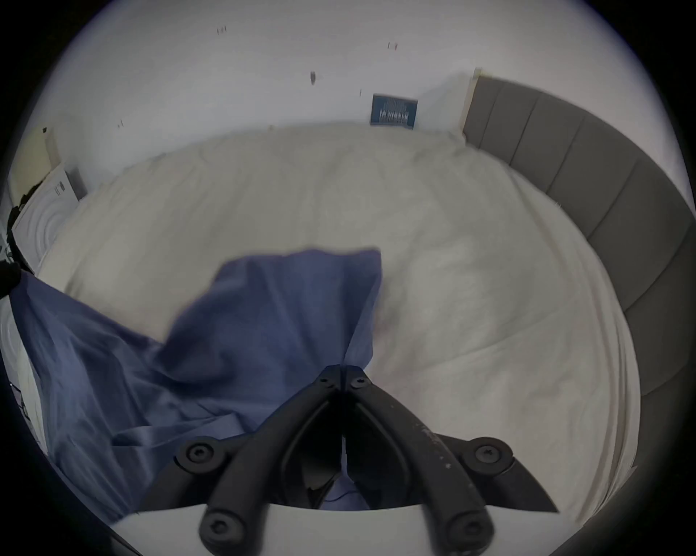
Prompt: What is the distance between pixel [376, 289] and pixel [218, 205], measured point to point (mm)?
Response: about 238 millimeters

Prompt: How far back from the lens is pixel [298, 342] (mm)?
Response: about 138 millimeters

Prompt: What's the depth of pixel [400, 313] in this frame (mm)?
Response: about 158 millimeters

Prompt: From the camera, how far is pixel [501, 231] (mm)?
Response: about 226 millimeters

Prompt: Need the farther of pixel [508, 318] and pixel [218, 205] from the camera.
Response: pixel [218, 205]

Prompt: How far is pixel [362, 314] from where the picture was taken (mm)?
Response: about 147 millimeters

